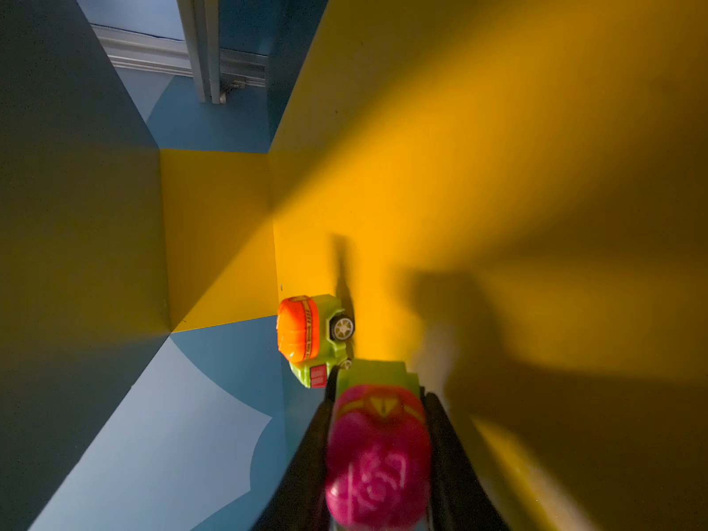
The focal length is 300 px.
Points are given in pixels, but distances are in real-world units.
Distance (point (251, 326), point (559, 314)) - 50.8 cm.
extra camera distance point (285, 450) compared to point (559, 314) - 51.4 cm.
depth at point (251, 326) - 51.4 cm.
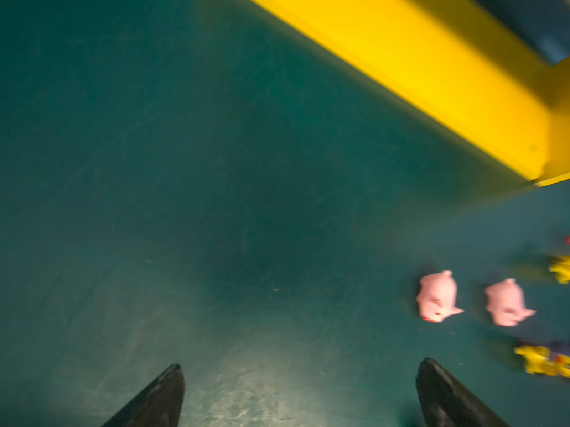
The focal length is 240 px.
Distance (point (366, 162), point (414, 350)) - 18.4 cm.
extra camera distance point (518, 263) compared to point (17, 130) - 9.7 cm.
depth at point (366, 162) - 25.4 cm.
